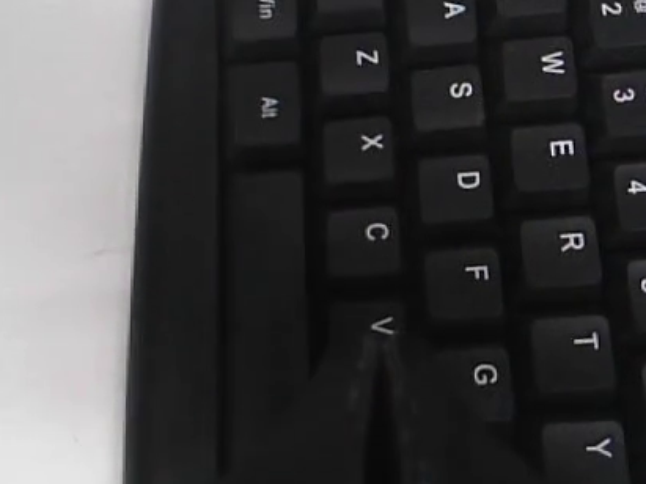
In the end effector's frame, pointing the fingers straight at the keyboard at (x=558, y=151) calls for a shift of 0.036 m to the right and 0.032 m up.
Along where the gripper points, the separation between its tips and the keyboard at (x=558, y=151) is 0.046 m.
